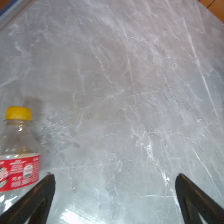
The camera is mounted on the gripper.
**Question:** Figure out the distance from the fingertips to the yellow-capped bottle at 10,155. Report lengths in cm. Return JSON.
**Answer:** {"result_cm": 13.6}

